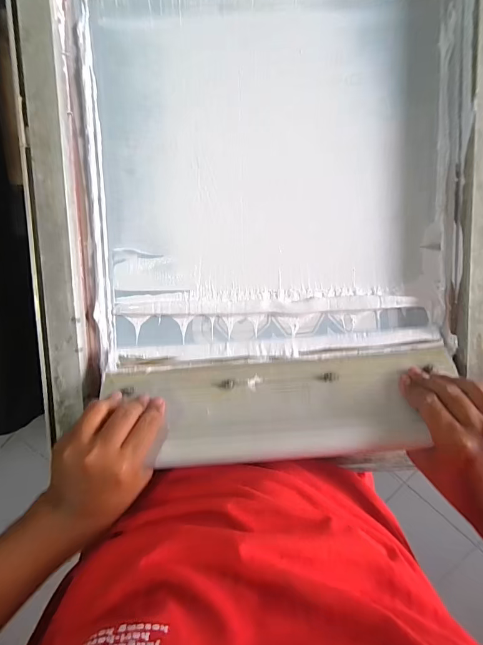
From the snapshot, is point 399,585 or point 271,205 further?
point 271,205

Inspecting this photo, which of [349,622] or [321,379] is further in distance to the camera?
[321,379]

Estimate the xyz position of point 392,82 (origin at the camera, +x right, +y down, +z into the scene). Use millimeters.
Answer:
(152, -241, 382)

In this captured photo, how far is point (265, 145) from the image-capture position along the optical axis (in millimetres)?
400

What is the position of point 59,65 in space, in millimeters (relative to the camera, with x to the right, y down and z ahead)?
(-173, -244, 361)

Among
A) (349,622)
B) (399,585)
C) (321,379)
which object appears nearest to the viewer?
(349,622)

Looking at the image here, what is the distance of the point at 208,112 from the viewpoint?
0.39 m

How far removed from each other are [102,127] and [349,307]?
315 millimetres

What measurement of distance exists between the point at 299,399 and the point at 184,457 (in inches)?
4.69

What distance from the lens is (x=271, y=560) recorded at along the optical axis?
0.872ft

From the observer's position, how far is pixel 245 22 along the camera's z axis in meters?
0.38

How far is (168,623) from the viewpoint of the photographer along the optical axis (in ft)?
0.74

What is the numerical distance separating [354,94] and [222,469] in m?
0.40

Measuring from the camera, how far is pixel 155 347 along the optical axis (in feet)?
1.34

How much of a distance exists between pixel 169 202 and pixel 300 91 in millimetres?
177

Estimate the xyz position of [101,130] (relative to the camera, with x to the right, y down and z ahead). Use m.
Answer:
(-0.142, -0.194, 0.384)

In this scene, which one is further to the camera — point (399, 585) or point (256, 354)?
point (256, 354)

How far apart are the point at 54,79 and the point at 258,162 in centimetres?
20.7

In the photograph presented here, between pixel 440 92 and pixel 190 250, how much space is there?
0.993ft

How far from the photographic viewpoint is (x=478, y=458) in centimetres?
30.6

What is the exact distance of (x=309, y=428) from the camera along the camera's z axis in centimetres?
35.4

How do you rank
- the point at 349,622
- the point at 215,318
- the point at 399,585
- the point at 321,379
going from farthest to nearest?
the point at 215,318 > the point at 321,379 > the point at 399,585 > the point at 349,622

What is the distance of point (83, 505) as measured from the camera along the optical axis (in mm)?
319
